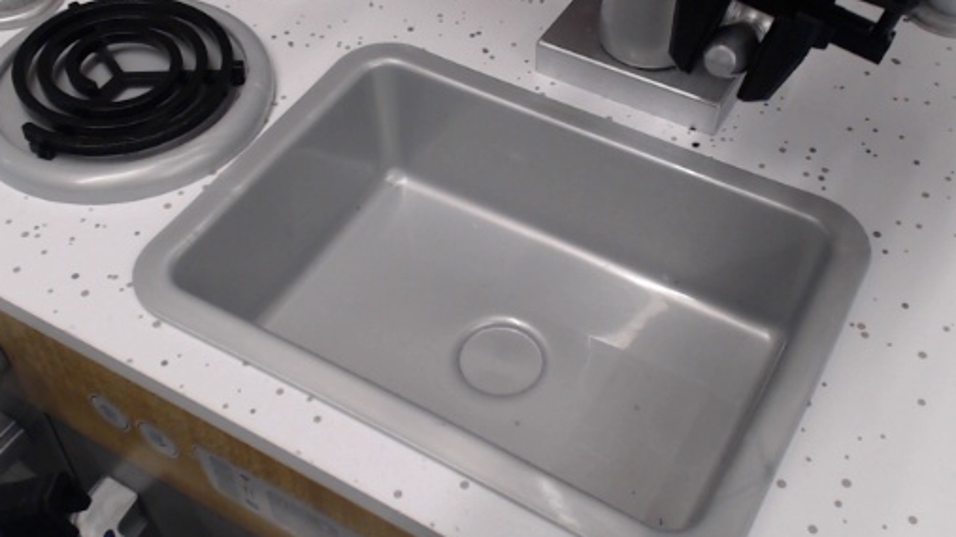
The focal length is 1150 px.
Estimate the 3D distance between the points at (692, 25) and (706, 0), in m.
0.014
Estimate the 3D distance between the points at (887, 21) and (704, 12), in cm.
6.6
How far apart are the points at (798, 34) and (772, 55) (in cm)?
1.5
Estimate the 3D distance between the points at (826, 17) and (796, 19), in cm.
1.1
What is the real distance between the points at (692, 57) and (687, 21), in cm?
1.8
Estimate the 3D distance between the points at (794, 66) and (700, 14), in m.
0.041
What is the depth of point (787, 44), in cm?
42.8
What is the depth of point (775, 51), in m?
0.433
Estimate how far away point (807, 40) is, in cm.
42.3
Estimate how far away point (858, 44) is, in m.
0.425
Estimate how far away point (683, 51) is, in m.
0.455
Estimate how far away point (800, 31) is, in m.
0.422
